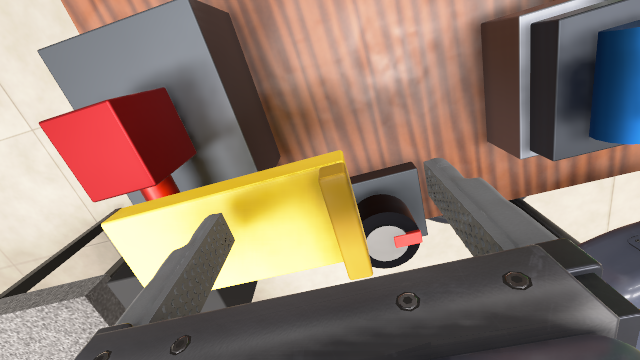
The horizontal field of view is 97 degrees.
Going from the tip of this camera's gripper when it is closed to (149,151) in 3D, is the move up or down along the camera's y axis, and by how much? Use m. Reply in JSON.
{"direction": "up", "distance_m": 0.036}

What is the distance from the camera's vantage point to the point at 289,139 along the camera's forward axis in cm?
42.6

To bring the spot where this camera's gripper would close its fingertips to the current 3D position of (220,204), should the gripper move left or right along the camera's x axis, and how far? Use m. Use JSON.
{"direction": "left", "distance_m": 0.062}

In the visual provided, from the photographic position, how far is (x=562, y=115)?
0.939 feet

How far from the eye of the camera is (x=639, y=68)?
236 mm

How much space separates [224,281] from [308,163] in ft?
0.34

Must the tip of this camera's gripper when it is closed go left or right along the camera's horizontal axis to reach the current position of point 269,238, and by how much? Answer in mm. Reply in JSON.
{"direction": "left", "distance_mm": 34}

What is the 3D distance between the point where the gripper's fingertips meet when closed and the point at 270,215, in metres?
0.04

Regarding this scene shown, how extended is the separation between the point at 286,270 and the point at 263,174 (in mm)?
67

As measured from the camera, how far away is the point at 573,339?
0.142ft

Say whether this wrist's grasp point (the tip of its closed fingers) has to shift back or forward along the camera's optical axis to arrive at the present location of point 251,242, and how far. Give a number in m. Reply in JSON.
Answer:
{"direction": "forward", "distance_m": 0.028}

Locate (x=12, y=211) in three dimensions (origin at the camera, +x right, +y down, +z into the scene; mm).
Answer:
(-1516, 155, 1409)

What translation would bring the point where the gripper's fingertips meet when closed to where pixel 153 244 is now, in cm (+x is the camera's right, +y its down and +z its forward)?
(-11.0, 2.9, 3.0)

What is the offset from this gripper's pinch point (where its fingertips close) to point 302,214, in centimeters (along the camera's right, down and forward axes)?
(-1.2, 0.8, 1.9)

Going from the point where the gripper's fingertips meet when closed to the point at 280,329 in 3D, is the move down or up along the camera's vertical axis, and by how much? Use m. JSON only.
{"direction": "down", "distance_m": 0.018}

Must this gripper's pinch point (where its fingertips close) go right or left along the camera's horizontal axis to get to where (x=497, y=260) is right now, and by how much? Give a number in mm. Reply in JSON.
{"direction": "right", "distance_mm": 36}

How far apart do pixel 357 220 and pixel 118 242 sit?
15.6 cm

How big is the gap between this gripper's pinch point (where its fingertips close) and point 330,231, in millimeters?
31

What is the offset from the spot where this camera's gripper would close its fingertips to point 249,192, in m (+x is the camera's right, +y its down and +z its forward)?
(-0.043, -0.005, 0.014)

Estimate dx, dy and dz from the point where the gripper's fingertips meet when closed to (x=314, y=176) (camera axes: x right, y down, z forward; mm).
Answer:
(-5, -15, 9)
